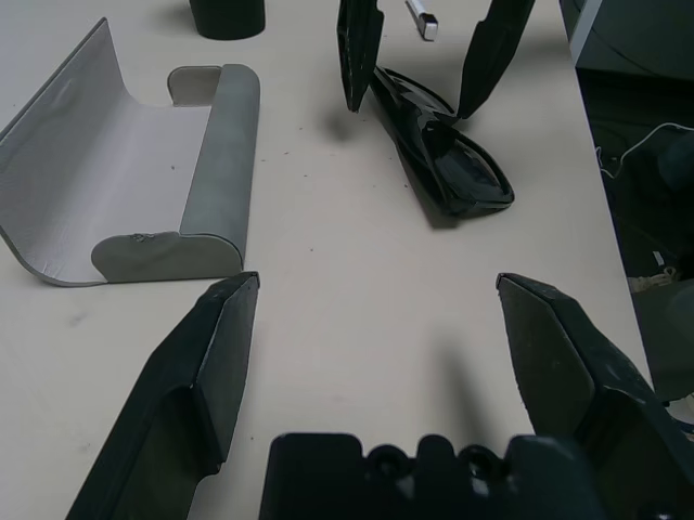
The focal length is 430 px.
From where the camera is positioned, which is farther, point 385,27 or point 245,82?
point 385,27

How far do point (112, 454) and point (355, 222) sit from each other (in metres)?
0.150

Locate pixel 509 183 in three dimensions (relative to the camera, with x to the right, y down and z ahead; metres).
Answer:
(0.081, -0.040, 0.215)

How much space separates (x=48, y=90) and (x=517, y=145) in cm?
23.7

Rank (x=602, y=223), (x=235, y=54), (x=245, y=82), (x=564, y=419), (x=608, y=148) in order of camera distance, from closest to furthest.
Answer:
(x=564, y=419) → (x=602, y=223) → (x=245, y=82) → (x=235, y=54) → (x=608, y=148)

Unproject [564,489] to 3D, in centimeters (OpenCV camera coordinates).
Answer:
(2.9, 3.0, 5.7)

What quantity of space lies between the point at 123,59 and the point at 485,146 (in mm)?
278

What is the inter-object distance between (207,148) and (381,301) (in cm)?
10.9

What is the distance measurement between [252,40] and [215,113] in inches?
6.71

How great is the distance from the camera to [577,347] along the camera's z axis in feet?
0.276

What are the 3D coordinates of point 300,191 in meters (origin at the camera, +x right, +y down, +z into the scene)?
(-0.024, -0.036, 0.218)

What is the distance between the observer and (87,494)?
60mm

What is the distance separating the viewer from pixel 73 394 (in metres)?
0.143

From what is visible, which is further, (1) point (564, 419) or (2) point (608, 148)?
(2) point (608, 148)

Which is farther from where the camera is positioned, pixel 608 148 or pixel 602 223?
pixel 608 148

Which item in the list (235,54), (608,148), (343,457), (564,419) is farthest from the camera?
(608,148)

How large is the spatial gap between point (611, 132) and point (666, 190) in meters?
0.311

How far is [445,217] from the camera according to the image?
8.09 inches

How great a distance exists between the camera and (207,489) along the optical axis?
0.123m

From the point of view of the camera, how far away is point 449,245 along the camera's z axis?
193mm

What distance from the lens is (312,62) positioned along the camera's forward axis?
0.328 m

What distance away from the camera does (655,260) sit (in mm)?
1057

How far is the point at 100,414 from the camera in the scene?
0.138 metres
